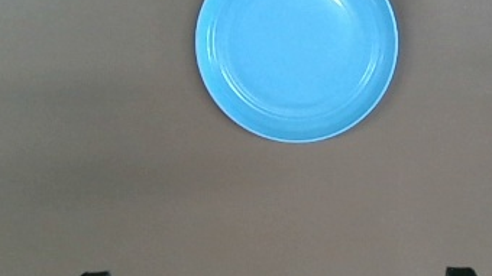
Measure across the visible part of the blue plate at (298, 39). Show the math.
True size ≈ 19.8 cm
Opposite edges: (196, 42), (397, 42)
Apparent size = 397 - 196 = 201 px
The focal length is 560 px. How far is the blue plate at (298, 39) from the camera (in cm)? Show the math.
Depth = focal length · true size / apparent size = 560 · 19.8 / 201 = 55.2 cm
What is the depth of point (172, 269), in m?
0.61
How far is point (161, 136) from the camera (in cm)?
58.4
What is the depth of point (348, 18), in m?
0.57
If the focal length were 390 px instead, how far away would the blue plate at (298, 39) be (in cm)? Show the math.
Depth = focal length · true size / apparent size = 390 · 19.8 / 201 = 38.4 cm
